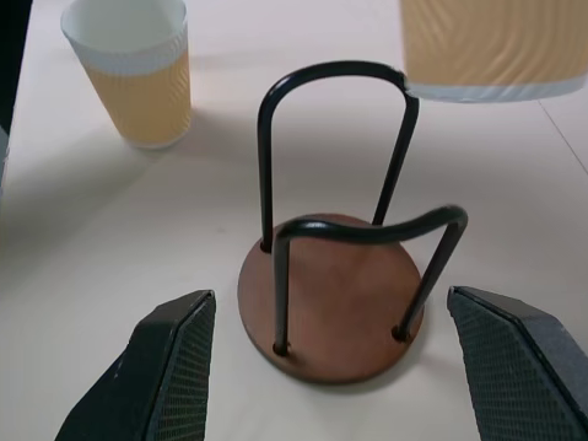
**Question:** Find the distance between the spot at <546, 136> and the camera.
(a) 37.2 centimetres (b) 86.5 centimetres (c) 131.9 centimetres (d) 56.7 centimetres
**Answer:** (a)

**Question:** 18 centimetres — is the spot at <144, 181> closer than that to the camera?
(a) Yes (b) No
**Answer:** (b)

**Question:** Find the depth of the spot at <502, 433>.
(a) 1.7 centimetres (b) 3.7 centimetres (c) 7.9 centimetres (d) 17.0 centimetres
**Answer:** (c)

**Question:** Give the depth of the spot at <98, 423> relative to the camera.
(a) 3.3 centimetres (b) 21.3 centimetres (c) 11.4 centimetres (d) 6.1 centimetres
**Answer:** (d)

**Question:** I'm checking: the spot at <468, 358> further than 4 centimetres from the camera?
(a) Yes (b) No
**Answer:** (a)

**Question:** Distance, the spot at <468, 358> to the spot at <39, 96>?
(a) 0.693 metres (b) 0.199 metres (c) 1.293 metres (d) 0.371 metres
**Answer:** (d)

